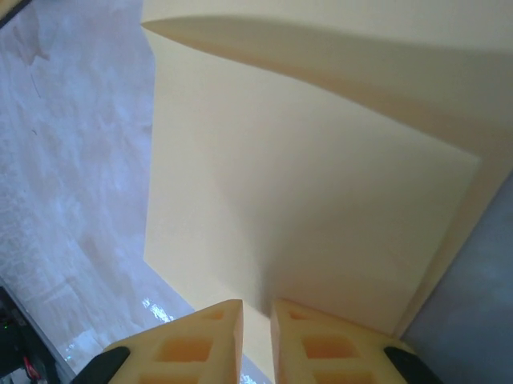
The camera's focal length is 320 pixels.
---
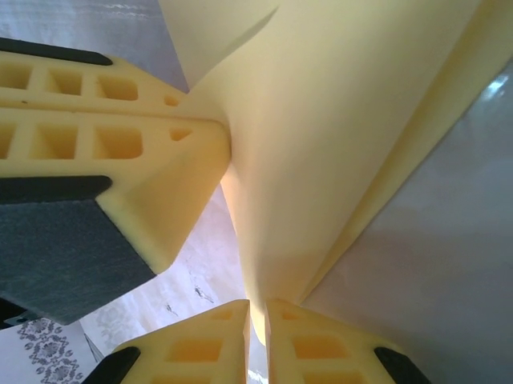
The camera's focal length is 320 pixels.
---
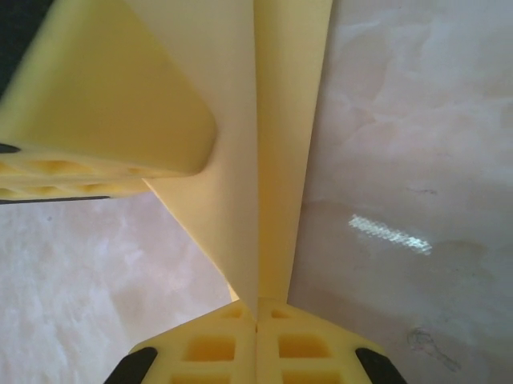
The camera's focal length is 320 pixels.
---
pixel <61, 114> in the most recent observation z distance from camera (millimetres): 46
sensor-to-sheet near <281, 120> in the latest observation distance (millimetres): 107
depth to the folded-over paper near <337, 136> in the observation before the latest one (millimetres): 66
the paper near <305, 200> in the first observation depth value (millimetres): 74
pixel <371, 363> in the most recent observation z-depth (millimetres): 58
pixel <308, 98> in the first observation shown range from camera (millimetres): 67
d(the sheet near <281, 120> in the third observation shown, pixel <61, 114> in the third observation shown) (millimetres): 73
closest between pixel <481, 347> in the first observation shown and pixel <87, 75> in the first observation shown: pixel <481, 347> in the first observation shown
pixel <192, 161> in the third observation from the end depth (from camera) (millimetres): 96
